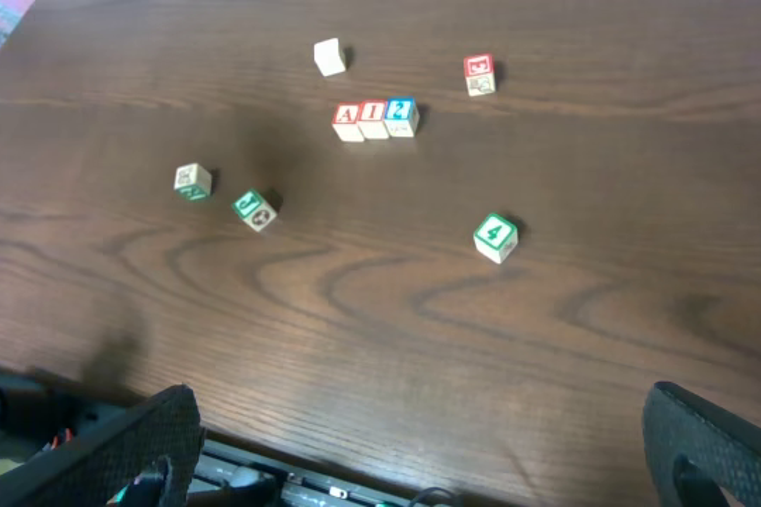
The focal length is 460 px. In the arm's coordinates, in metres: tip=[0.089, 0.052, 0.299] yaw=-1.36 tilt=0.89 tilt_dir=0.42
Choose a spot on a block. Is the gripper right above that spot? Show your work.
Block: pixel (498, 233)
Where the gripper would land: (511, 452)
Error right in the image ≈ 0.004 m
Error up in the image ≈ 0.182 m
Image right, in the arm's axes = (cos(yaw), sin(yaw)) = (cos(-1.36), sin(-1.36)) = (0.209, -0.978)
Image up, in the arm's axes = (-sin(yaw), cos(yaw)) = (0.978, 0.209)
Move = error right × image right + error up × image up = 0.004 × (0.209, -0.978) + 0.182 × (0.978, 0.209) = (0.179, 0.034) m
New position = tip + move = (0.089, 0.052) + (0.179, 0.034) = (0.268, 0.086) m
Length of the move = √(0.179² + 0.034²) = 0.182 m
Lined up (within 0.02 m)? 0.182 ≥ 0.02, so no
